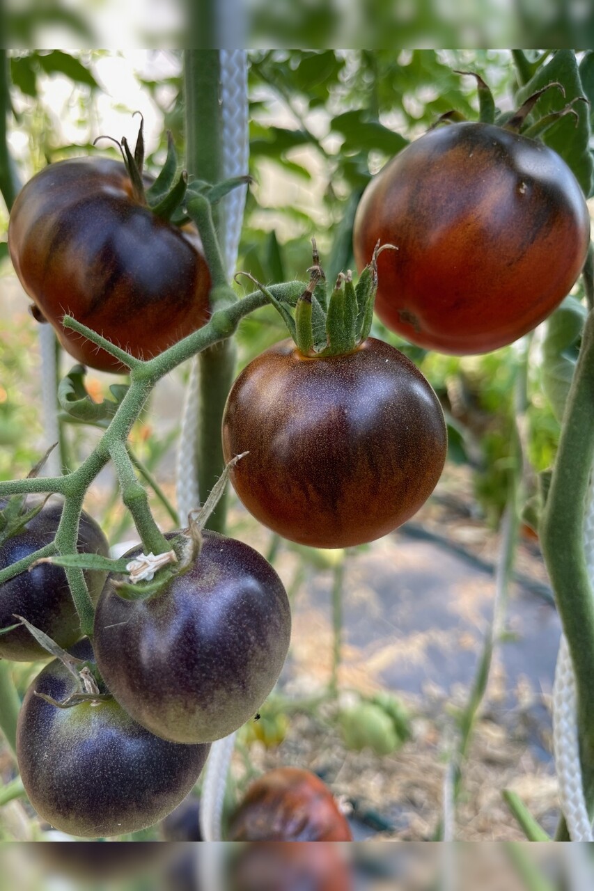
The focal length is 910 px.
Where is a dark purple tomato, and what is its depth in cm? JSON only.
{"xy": [473, 237], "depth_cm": 21.6}
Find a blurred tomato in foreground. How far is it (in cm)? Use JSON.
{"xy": [289, 810], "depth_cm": 35.9}
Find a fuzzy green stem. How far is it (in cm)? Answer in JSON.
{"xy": [209, 171], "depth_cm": 23.7}
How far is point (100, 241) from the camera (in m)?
0.21
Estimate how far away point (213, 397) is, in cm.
25.0
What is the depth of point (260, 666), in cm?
17.5
